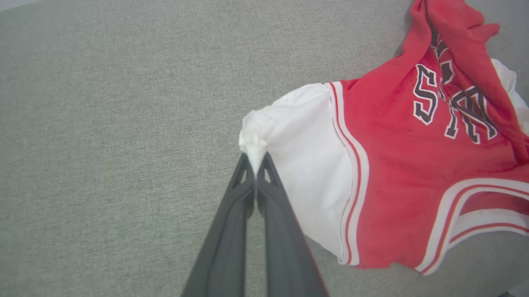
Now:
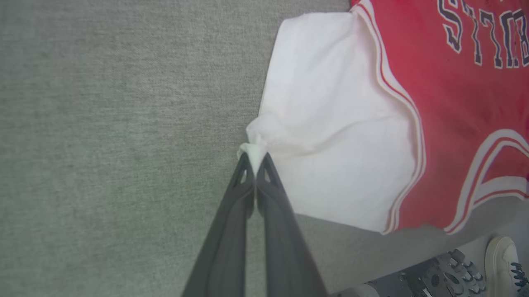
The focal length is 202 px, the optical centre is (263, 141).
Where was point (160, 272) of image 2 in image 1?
out of view
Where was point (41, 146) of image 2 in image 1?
[108, 262]
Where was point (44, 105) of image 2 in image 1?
[111, 234]
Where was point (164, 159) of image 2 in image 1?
[187, 261]
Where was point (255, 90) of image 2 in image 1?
hidden
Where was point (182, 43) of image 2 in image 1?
[193, 175]
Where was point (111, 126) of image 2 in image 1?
[152, 242]
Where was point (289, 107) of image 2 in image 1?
hidden
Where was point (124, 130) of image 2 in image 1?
[160, 243]
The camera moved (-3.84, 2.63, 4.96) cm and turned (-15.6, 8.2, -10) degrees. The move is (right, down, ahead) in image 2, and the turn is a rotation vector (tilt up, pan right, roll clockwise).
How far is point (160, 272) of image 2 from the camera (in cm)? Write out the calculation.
Match in image 1: out of view, so can't triangulate
Estimated depth ~ 11.0 cm
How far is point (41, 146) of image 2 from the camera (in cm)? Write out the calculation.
Match in image 1: (108, 262)
Lens distortion: too large to triangulate
Estimated depth ~ 9.6 cm
